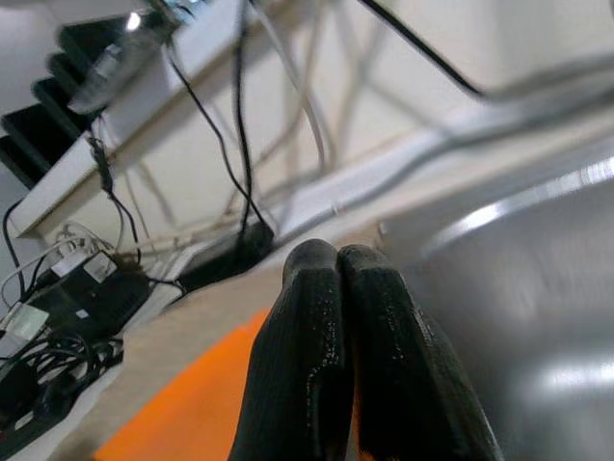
For pixel 38,221 versus pixel 387,181, closer to the camera is pixel 387,181.
Along the camera's viewing axis, pixel 529,222 is 26.3 cm out.
The picture puts pixel 121,292 at a depth of 61.0 cm.
